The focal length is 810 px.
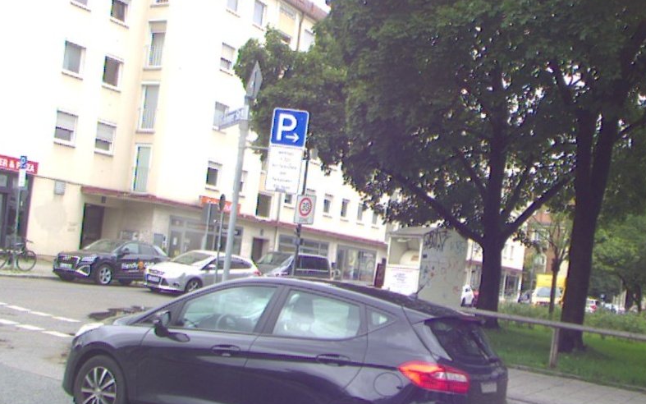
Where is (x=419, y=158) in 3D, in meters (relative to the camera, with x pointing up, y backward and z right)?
(1.01, -20.21, 2.42)

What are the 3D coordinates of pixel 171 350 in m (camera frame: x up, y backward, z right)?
(-1.13, -6.38, -1.19)

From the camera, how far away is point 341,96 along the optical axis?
64.5 feet

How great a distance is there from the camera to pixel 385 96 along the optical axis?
1307cm

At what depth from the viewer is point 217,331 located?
22.1 feet

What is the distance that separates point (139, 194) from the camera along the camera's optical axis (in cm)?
3638

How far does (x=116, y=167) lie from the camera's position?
36316mm

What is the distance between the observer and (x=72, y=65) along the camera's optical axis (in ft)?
113

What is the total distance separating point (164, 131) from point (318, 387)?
3150 cm

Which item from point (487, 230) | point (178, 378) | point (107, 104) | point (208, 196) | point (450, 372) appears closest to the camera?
point (450, 372)

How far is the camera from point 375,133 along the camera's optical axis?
1748cm

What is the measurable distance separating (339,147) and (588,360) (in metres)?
7.20

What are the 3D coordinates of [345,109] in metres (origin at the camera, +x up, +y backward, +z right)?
(2.06, -19.23, 0.54)

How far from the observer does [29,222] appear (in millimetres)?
32596

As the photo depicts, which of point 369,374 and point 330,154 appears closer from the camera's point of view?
point 369,374

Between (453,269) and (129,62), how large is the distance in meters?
24.5

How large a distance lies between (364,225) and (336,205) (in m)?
4.05

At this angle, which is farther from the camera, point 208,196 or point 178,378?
point 208,196

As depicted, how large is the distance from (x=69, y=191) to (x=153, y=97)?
19.2 ft

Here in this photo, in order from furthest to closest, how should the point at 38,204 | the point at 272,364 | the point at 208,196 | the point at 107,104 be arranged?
the point at 208,196 → the point at 107,104 → the point at 38,204 → the point at 272,364

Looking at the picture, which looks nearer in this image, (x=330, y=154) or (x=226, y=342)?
(x=226, y=342)

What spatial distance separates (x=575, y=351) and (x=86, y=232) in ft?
83.6

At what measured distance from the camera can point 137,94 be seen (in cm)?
3708
